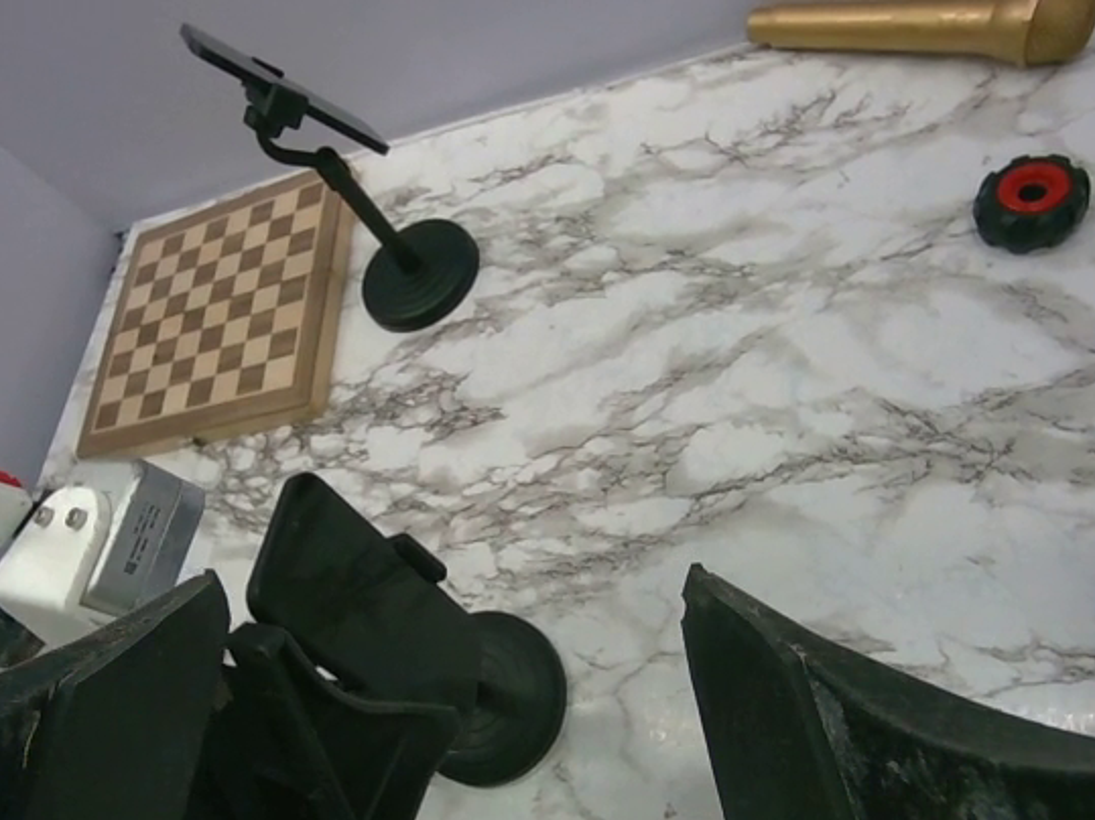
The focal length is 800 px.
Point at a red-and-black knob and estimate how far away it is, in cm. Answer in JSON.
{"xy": [1033, 203], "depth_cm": 47.0}
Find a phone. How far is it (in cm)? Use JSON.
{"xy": [246, 70], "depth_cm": 51.3}
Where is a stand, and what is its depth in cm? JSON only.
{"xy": [423, 268], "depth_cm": 69.2}
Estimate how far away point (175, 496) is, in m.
0.234
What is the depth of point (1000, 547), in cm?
43.2
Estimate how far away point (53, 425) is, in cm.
91.7
